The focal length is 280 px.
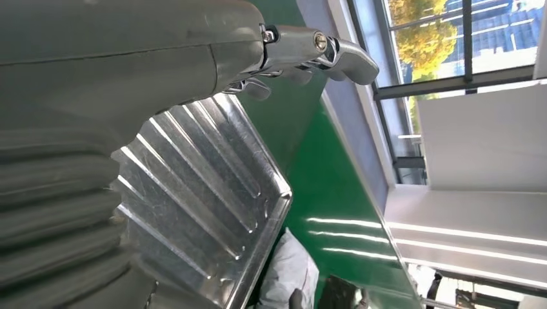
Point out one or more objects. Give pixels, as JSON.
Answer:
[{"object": "ribbed tray", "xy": [213, 192]}]

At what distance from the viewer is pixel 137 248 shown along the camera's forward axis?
0.291m
